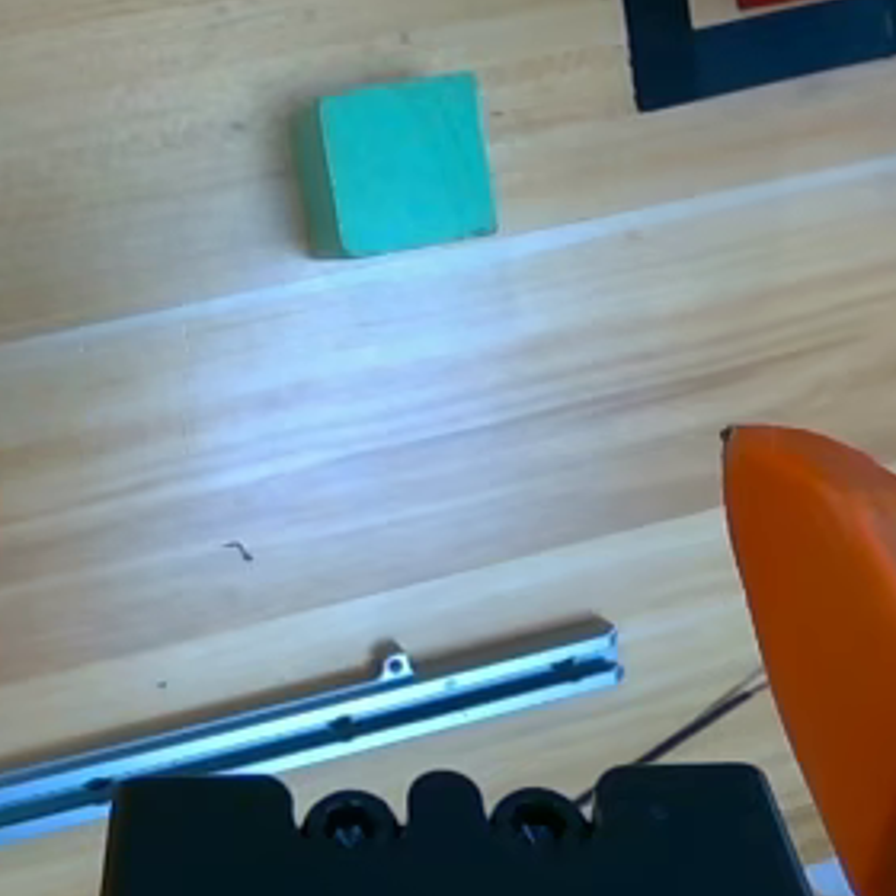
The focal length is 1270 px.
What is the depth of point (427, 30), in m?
0.345
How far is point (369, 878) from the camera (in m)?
0.074
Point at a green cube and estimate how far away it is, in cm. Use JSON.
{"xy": [395, 171], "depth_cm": 30.7}
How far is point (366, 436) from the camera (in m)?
0.355
